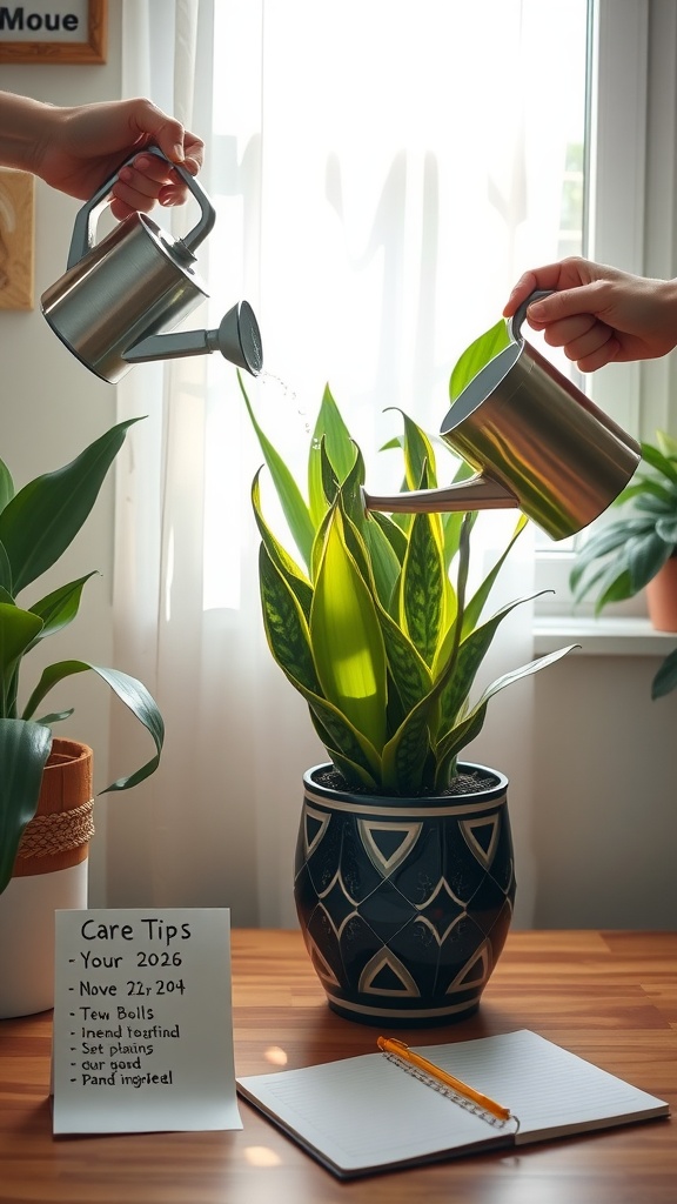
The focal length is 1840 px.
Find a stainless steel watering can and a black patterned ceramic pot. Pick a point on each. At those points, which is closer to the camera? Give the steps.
Stainless steel watering can: at (528, 446), depth ≈ 119.0 cm
Black patterned ceramic pot: at (404, 897), depth ≈ 135.6 cm
Comparison: 119.0 < 135.6
Closer: stainless steel watering can
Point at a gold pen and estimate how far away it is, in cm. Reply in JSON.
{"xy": [442, 1076], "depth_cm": 127.0}
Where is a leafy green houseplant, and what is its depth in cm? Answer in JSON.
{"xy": [390, 729], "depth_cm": 145.6}
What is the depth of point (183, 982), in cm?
127.7
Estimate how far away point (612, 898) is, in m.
1.827
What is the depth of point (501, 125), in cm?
170.7
